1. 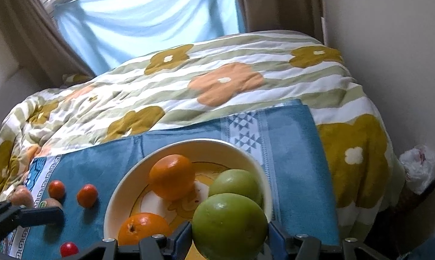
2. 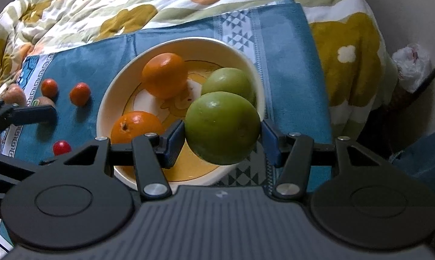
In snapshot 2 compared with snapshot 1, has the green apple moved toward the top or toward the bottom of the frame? Toward the top.
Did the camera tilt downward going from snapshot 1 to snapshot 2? Yes.
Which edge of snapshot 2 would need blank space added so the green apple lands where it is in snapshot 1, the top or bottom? Top.
